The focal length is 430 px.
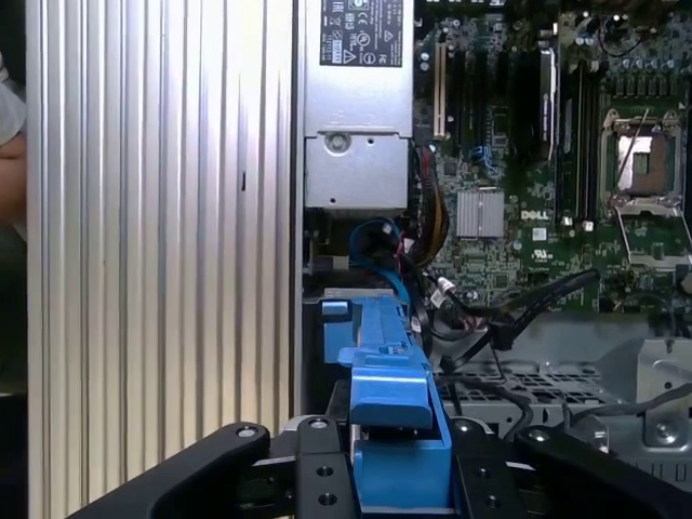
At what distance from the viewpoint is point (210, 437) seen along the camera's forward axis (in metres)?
0.11

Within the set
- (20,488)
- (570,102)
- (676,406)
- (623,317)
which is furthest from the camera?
(20,488)

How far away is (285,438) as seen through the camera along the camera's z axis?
4.48 inches

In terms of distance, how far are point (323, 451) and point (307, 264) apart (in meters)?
0.19

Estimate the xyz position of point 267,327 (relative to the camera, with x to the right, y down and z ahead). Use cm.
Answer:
(-8.0, 6.3, 43.0)

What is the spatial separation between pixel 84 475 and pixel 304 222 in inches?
14.64

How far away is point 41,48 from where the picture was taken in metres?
0.42

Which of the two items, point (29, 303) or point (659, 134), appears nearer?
point (659, 134)

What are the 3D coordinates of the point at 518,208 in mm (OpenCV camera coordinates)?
(163, -53, 403)

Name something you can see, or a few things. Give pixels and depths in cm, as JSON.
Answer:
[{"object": "blue carrier", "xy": [394, 433], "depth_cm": 10.9}]

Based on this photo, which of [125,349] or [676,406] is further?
[125,349]

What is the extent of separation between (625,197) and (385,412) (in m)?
0.40

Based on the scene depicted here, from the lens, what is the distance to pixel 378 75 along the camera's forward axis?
256 millimetres

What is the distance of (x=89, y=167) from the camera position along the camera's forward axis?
42.3 cm

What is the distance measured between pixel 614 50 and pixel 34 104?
0.56 m

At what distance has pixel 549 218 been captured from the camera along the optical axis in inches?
15.89

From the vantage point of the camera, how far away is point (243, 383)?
0.43 metres

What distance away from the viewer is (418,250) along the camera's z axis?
0.35 m
